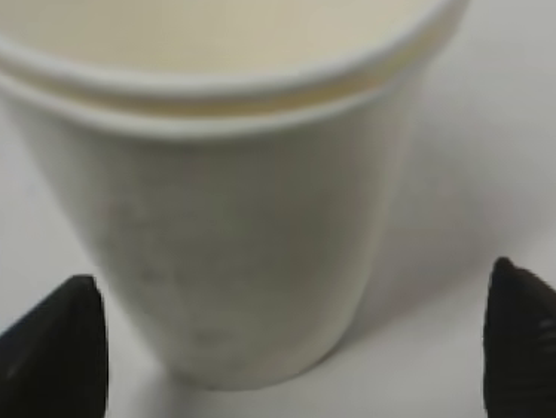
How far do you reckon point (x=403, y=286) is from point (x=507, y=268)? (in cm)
2.3 centimeters.
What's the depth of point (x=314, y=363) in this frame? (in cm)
15.0 centimeters.
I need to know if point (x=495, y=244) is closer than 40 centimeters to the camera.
Yes.
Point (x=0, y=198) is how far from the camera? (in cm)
18.2 centimeters.
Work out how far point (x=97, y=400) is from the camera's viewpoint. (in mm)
116 millimeters.
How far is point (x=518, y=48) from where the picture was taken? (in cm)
21.0 centimeters.
